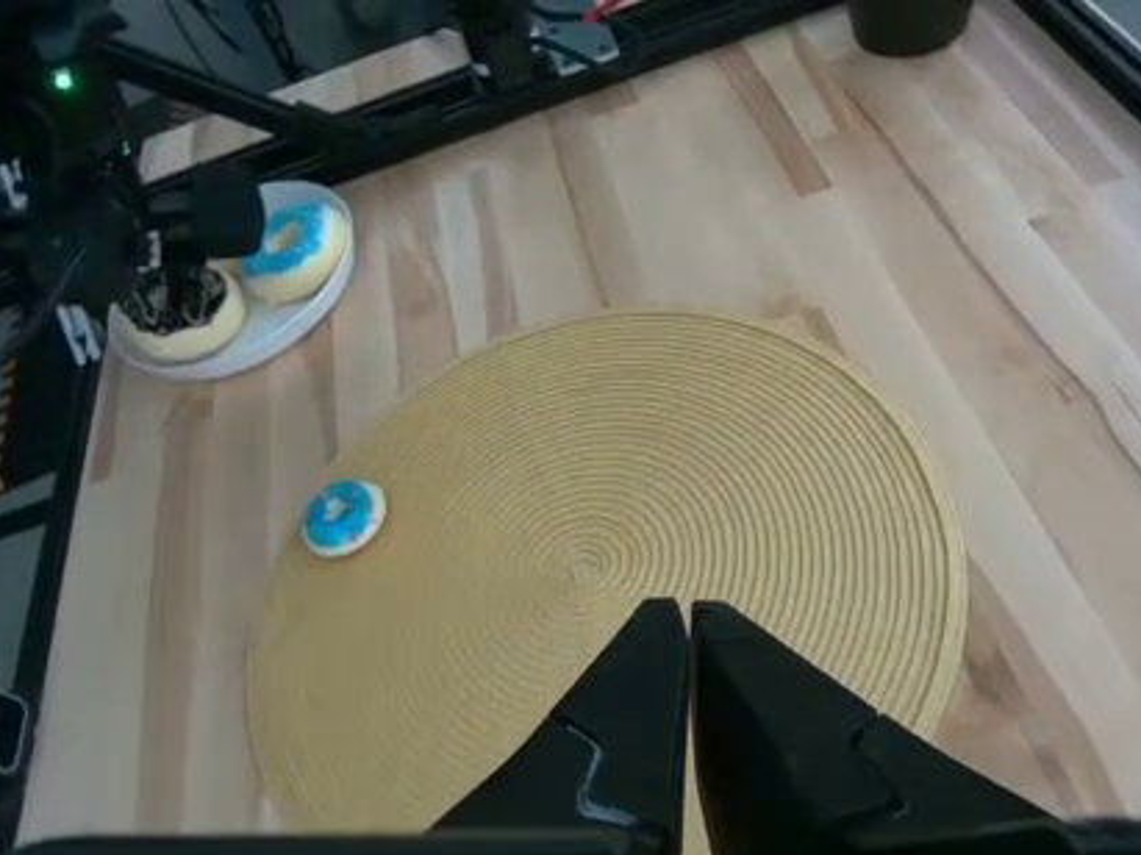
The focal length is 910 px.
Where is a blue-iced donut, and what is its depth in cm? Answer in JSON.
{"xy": [345, 514], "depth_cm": 50.5}
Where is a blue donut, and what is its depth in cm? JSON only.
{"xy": [306, 217], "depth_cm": 64.7}
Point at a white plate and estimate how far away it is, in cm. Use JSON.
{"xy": [276, 328], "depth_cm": 62.5}
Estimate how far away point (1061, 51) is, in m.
0.61
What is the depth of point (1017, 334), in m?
0.48
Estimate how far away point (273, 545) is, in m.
0.53
